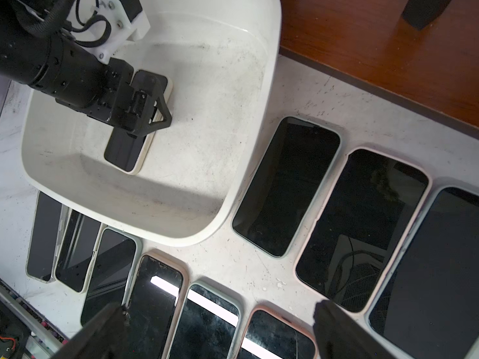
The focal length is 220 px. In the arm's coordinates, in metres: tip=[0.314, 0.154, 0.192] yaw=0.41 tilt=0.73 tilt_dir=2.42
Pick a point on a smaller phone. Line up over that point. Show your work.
Smaller phone: at (276, 357)
Spot straight below the gripper: (272, 263)
Offset right in the image ≈ 0.001 m
Offset up in the image ≈ -0.092 m
Image right, in the arm's axes = (cos(yaw), sin(yaw)) = (cos(0.41), sin(0.41)) = (0.917, 0.399)
Image up, in the arm's axes = (-sin(yaw), cos(yaw)) = (-0.399, 0.917)
Move = offset right · image right + offset up · image up = 0.001 · (0.917, 0.399) + (-0.092) · (-0.399, 0.917) = (0.038, -0.084) m
New position = tip + move = (0.314, 0.154) + (0.038, -0.084) = (0.352, 0.070) m
Distance to move = √(0.038² + (-0.084)²) = 0.092 m
Lined up already (within 0.02 m)? 0.092 ≥ 0.02, so no
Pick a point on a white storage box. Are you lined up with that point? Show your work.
White storage box: at (211, 41)
Spot straight below the gripper: (272, 263)
Offset right in the image ≈ -0.070 m
Offset up in the image ≈ 0.285 m
Image right, in the arm's axes = (cos(yaw), sin(yaw)) = (cos(0.41), sin(0.41)) = (0.917, 0.399)
Image up, in the arm's axes = (-sin(yaw), cos(yaw)) = (-0.399, 0.917)
Move = offset right · image right + offset up · image up = -0.070 · (0.917, 0.399) + 0.285 · (-0.399, 0.917) = (-0.178, 0.233) m
New position = tip + move = (0.314, 0.154) + (-0.178, 0.233) = (0.136, 0.387) m
Distance to move = √((-0.178)² + 0.233²) = 0.293 m
Lined up (within 0.02 m)? 0.293 ≥ 0.02, so no
